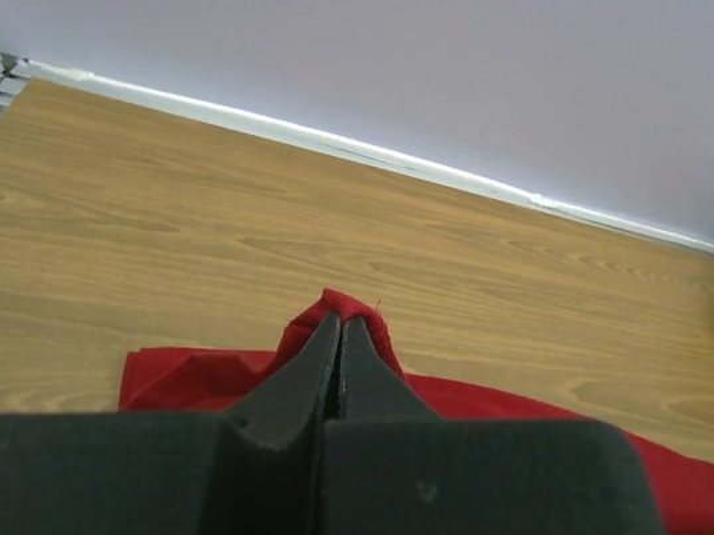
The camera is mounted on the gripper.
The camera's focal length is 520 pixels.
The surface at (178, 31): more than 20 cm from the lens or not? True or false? true
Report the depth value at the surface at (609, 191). about 63.9 cm
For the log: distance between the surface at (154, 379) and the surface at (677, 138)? about 58.7 cm
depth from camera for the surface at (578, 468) about 3.1 cm
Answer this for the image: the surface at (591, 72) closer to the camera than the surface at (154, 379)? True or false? false
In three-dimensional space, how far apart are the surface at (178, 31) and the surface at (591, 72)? about 41.7 cm
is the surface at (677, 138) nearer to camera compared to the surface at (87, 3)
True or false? false
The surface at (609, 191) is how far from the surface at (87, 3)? about 61.0 cm
